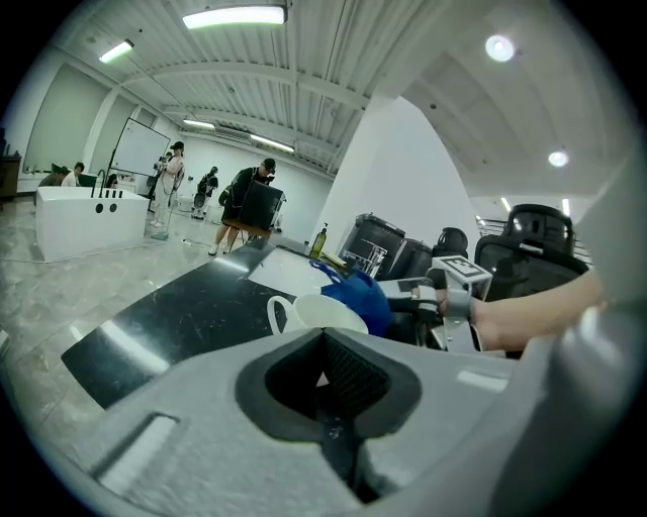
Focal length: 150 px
what is distance between the mug at x=315, y=316 and the blue cloth at x=361, y=298
Reply in plain English. Answer: 0.2 ft or so.
How far back from the lens is the blue cloth at x=361, y=298? Reply in plain English. Answer: The camera is 0.5 ft from the blue cloth at x=361, y=298.
Quick one: depth of the mug at x=315, y=316? Reply in plain English. Answer: Roughly 0.5 ft.
How far does the spot at pixel x=427, y=260 lie from the point of view of this shot? Reply in plain English. Answer: Roughly 6.1 ft.
how far away is the spot at pixel x=405, y=349 from the camera in this shot
Reply in plain English. Answer: Maybe 0.2 ft.
If you measured straight from the spot at pixel x=405, y=349 to the spot at pixel x=290, y=200 with a ruler, what would you get? Reply in plain English. Answer: It's about 16.0 ft.
Please give distance of the spot at pixel x=427, y=260 from the spot at pixel x=439, y=322. Reply in plain English. Answer: Around 7.0 ft.
Measure how far the spot at pixel x=327, y=117 and the spot at pixel x=290, y=215 are from each other. Reply in plain English. Answer: Just about 9.3 ft.
